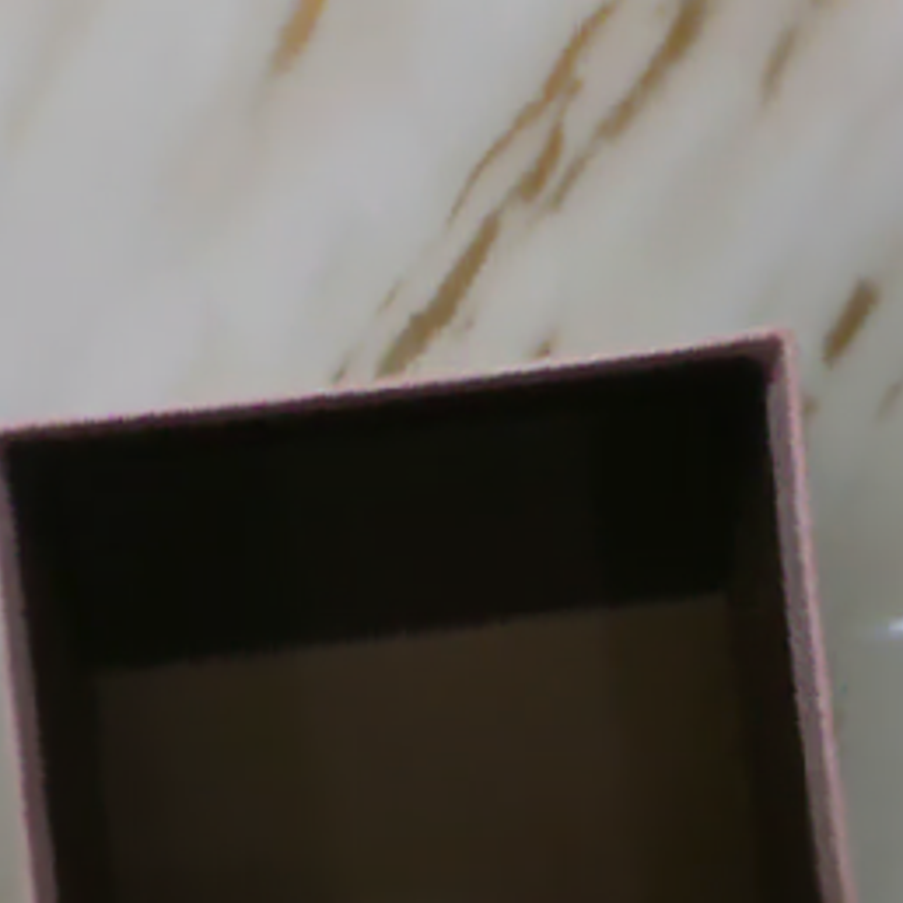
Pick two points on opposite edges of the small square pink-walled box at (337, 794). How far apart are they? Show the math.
Physical size ~ 14.5 cm
Edges: (29, 832), (828, 735)
Size in pixels = sqrt((828 - 29)**2 + (832 - 735)**2) = 805 px
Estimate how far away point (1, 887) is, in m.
0.341
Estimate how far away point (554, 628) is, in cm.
34.3
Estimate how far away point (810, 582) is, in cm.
27.7
